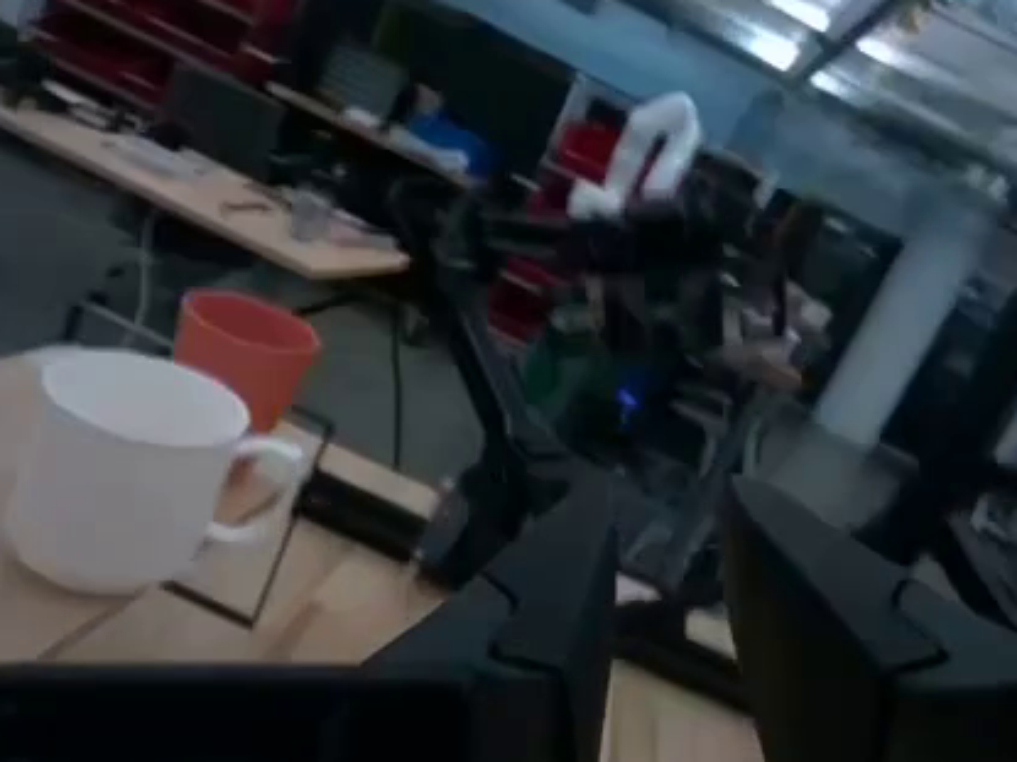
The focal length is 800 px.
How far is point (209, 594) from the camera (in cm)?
61.6
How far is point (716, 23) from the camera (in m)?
4.328
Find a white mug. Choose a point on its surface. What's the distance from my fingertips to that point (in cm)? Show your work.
Where the fingertips would meet: at (684, 521), depth ≈ 11.0 cm
White mug: at (128, 474), depth ≈ 33.4 cm
Forward = object depth - fingertip depth = 33.4 - 11.0 = 22.4 cm
Right of the fingertips ≈ -21.5 cm
Down from the fingertips ≈ 2.0 cm
Distance = √(forward² + right² + down²) = √(22.4² + (-21.5)² + 2.0²) = 31.1 cm
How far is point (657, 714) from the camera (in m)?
0.734
